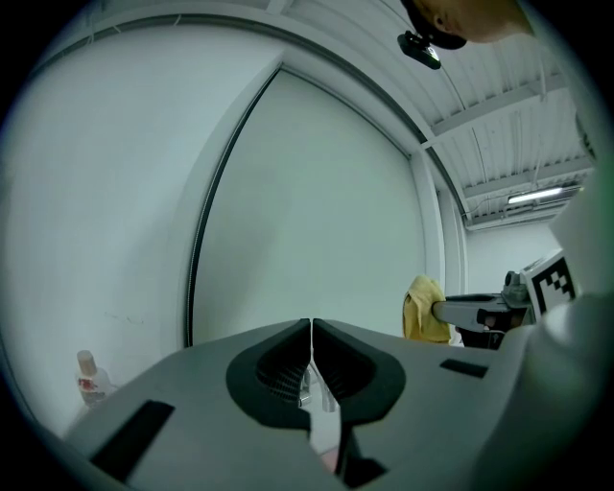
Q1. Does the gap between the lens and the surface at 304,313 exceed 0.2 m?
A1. yes

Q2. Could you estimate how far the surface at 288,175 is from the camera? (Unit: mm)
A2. 562 mm

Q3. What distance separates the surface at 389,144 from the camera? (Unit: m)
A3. 1.096 m

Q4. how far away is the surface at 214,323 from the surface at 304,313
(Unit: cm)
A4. 31.0 cm

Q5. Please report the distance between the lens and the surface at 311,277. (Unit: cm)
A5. 54.5 cm

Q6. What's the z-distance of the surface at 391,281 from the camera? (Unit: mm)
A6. 783 mm

